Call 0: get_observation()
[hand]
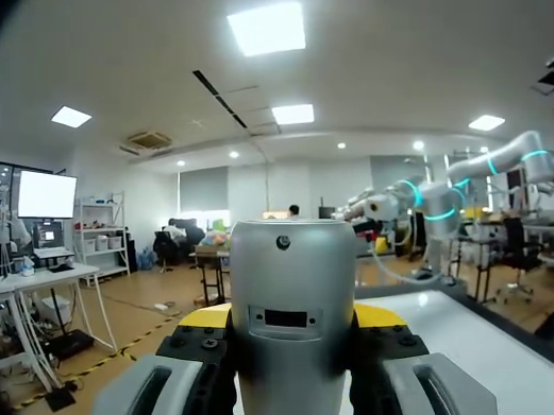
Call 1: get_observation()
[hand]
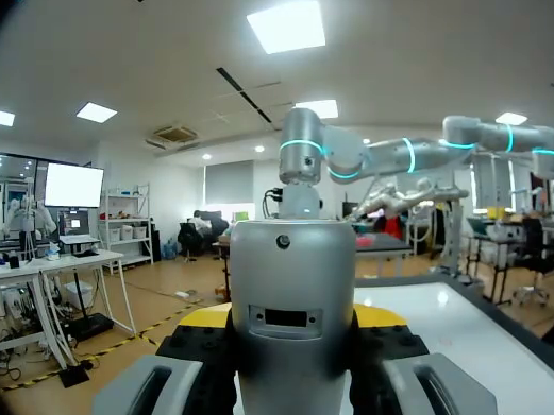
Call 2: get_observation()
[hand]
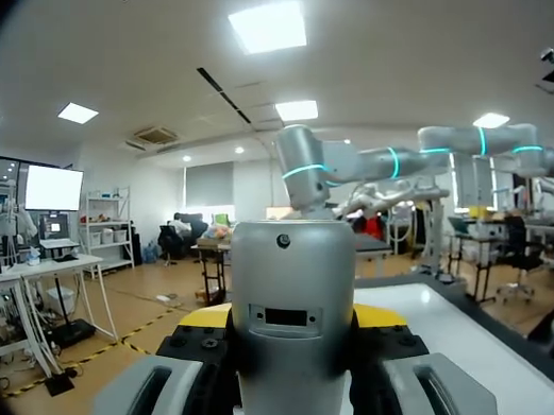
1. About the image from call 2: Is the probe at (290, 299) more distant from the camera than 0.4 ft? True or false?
false
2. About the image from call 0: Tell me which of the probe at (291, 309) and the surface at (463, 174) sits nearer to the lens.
the probe at (291, 309)
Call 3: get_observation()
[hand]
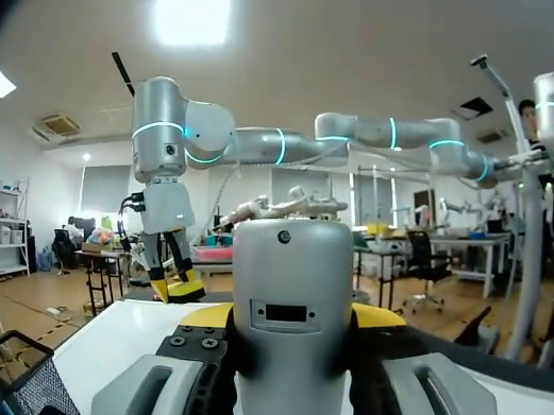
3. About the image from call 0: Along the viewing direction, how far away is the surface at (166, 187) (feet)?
19.0 ft
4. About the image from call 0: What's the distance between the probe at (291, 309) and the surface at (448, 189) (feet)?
2.2 ft
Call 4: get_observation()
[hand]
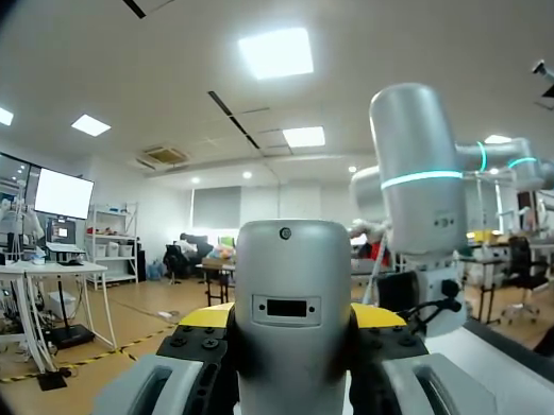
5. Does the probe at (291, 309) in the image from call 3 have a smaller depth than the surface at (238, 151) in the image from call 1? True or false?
true
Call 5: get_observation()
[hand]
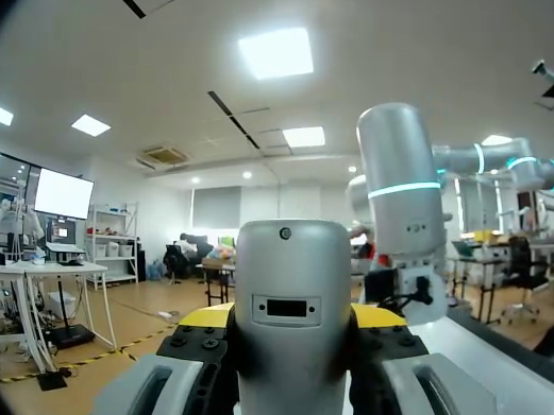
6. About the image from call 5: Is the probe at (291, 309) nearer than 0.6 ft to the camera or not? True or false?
true
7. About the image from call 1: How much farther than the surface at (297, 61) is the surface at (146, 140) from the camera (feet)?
6.0 ft
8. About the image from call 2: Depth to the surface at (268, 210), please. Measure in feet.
17.6 ft
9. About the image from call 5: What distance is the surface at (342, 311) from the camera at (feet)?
0.3 ft
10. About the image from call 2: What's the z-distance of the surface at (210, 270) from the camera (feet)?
12.6 ft
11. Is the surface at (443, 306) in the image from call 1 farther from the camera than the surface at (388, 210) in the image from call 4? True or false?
true
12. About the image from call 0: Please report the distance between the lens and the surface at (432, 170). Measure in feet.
15.4 ft
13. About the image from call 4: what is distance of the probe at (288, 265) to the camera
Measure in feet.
0.3 ft
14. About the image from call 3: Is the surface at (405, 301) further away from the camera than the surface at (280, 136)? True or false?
true
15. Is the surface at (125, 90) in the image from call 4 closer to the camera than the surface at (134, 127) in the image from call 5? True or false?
true
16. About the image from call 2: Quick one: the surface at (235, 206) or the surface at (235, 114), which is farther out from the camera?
the surface at (235, 206)
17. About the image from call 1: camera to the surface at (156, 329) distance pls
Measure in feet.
5.5 ft
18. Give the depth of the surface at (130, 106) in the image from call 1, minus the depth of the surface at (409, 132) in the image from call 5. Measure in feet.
7.7 ft
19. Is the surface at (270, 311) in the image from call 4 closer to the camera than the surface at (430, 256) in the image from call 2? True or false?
true
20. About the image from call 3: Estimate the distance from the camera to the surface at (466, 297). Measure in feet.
6.3 ft
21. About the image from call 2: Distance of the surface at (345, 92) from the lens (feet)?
8.9 ft
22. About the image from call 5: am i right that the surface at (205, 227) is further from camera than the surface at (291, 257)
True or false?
true
